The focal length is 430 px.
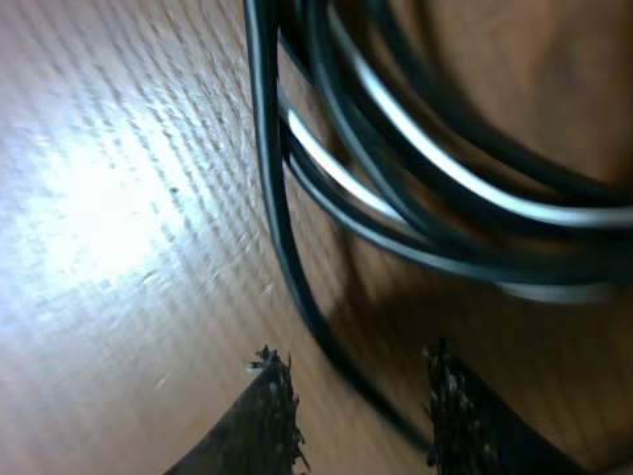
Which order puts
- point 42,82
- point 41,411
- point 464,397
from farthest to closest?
point 41,411, point 42,82, point 464,397

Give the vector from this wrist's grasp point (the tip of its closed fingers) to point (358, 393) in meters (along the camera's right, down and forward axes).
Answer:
(0.004, 0.007, 0.018)

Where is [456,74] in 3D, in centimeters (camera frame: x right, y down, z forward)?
(3.0, -3.5, 8.9)

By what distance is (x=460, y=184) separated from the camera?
9.0 cm

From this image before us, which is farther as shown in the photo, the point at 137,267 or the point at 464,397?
the point at 137,267

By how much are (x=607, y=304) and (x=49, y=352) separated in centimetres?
14.3

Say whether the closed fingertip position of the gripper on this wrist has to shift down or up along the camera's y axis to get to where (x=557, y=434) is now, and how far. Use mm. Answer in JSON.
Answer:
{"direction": "down", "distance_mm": 19}

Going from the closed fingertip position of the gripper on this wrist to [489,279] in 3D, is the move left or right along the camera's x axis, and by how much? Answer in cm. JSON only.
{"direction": "right", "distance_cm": 3.1}

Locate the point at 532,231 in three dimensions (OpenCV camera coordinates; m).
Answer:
(0.049, -0.001, 0.093)

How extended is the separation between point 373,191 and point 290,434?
0.060 metres

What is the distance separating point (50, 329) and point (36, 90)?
0.059 meters

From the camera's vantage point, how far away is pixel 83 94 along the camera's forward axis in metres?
0.099

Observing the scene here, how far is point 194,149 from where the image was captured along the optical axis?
3.91 inches

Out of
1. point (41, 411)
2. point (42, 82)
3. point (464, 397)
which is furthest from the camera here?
point (41, 411)

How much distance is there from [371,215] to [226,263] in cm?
3.7

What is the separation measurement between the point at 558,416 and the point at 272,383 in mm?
78

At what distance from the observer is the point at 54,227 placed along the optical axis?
0.108m

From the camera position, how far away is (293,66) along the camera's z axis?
0.301 feet

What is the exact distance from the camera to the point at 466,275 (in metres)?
0.092

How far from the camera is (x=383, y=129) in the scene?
0.091 m

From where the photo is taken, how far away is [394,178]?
91 mm

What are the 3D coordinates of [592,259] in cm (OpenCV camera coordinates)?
(6.1, 0.5, 8.9)

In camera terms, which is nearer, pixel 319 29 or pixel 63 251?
pixel 319 29

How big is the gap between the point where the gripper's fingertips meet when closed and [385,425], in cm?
2.8

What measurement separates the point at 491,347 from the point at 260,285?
60 mm

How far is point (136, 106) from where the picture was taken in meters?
0.098

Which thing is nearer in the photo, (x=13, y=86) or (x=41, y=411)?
(x=13, y=86)
